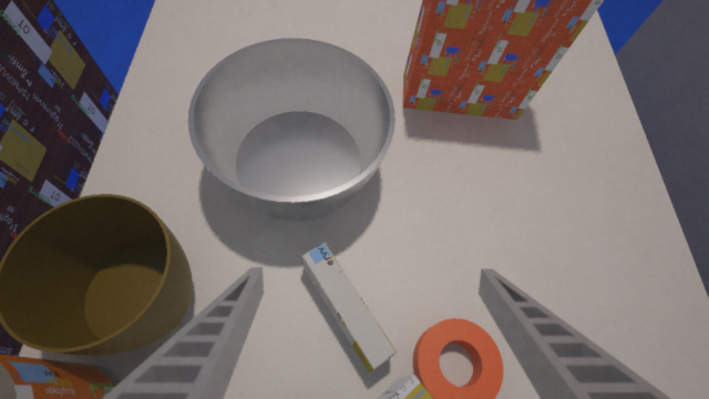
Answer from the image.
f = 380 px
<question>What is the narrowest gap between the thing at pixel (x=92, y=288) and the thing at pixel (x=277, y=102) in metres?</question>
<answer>0.045</answer>
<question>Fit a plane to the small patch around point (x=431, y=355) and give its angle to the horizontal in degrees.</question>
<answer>0</answer>
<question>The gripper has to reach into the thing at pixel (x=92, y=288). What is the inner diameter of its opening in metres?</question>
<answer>0.093</answer>
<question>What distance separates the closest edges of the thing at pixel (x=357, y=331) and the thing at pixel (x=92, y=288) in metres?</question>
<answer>0.081</answer>
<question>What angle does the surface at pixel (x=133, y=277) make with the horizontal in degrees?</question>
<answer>0</answer>
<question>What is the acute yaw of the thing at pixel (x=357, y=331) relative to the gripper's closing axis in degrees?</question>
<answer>56</answer>
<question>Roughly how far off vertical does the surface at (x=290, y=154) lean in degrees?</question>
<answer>90</answer>
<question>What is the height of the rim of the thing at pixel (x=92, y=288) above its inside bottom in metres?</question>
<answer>0.074</answer>
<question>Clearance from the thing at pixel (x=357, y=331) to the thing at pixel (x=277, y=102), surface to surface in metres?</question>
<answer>0.024</answer>
